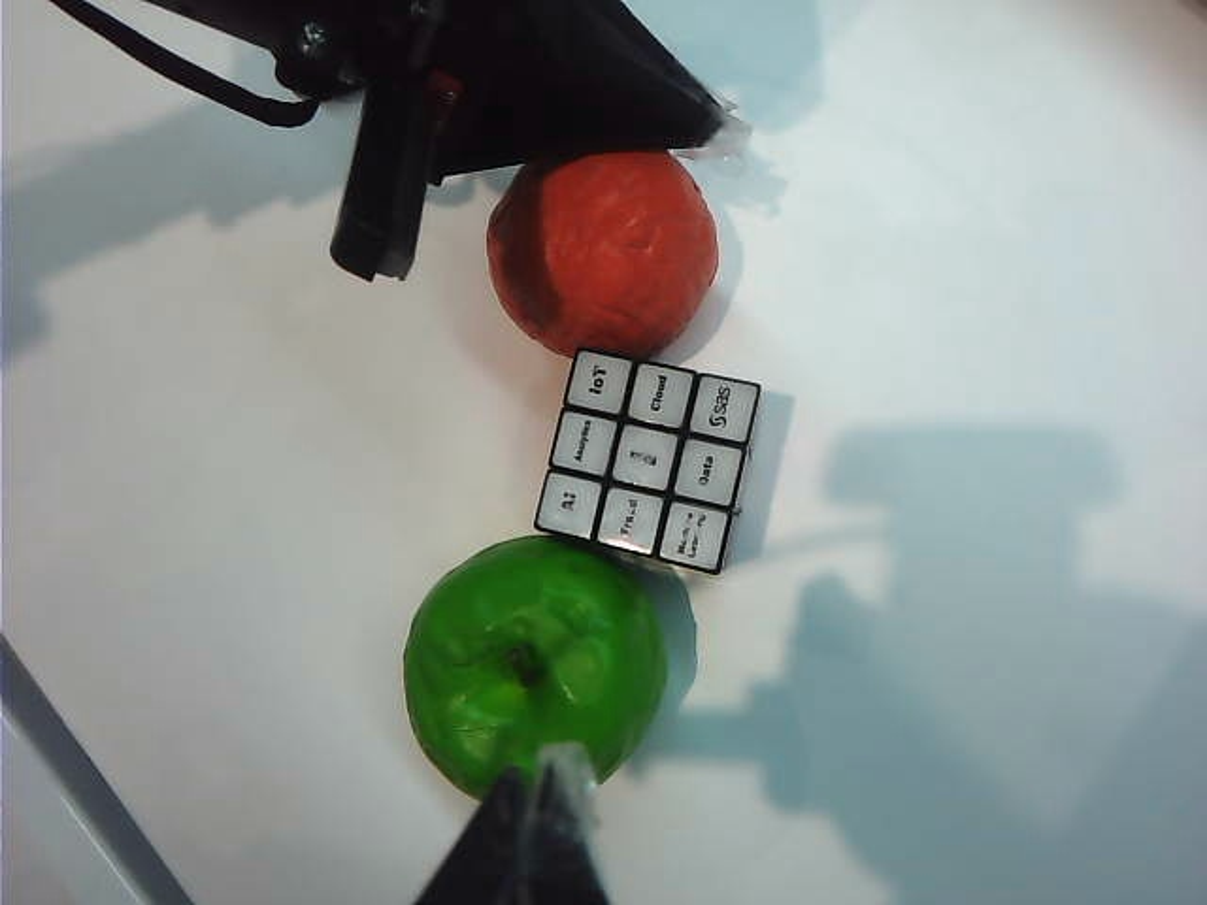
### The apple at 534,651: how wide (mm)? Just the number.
77

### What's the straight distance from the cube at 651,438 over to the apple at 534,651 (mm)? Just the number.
69

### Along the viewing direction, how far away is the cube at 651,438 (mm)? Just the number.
250

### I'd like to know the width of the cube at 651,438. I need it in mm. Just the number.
55

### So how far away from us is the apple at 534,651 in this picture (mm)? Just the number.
239

